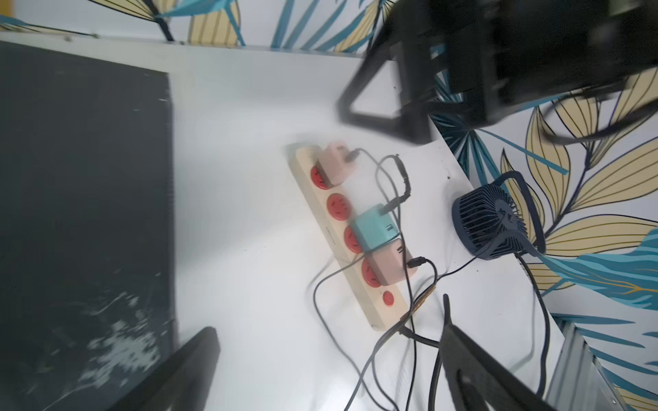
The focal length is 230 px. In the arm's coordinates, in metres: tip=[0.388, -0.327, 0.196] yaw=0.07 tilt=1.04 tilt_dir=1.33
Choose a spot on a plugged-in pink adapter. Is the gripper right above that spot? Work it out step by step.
Plugged-in pink adapter: pixel (385, 259)
Going straight down, the gripper lands at: (248, 336)
Offset right in the image ≈ 0.130 m
Offset up in the image ≈ 0.073 m
Image right, in the arm's axes = (cos(yaw), sin(yaw)) = (cos(0.07), sin(0.07)) = (0.998, 0.070)
Image up, in the arm's axes = (-sin(yaw), cos(yaw)) = (-0.070, 0.998)
Move = offset right · image right + offset up · image up = 0.130 · (0.998, 0.070) + 0.073 · (-0.070, 0.998) = (0.125, 0.082) m
New position = tip + move = (0.388, -0.327) + (0.125, 0.082) = (0.513, -0.245) m
Distance to move = √(0.125² + 0.082²) = 0.149 m
Lined up (within 0.02 m)? 0.149 ≥ 0.02, so no
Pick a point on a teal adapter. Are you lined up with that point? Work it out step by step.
Teal adapter: pixel (373, 227)
Going straight down, the gripper lands at: (248, 336)
Offset right in the image ≈ 0.114 m
Offset up in the image ≈ 0.105 m
Image right, in the arm's axes = (cos(yaw), sin(yaw)) = (cos(0.07), sin(0.07)) = (0.998, 0.070)
Image up, in the arm's axes = (-sin(yaw), cos(yaw)) = (-0.070, 0.998)
Move = offset right · image right + offset up · image up = 0.114 · (0.998, 0.070) + 0.105 · (-0.070, 0.998) = (0.106, 0.113) m
New position = tip + move = (0.388, -0.327) + (0.106, 0.113) = (0.494, -0.214) m
Distance to move = √(0.106² + 0.113²) = 0.155 m
Lined up (within 0.02 m)? 0.155 ≥ 0.02, so no
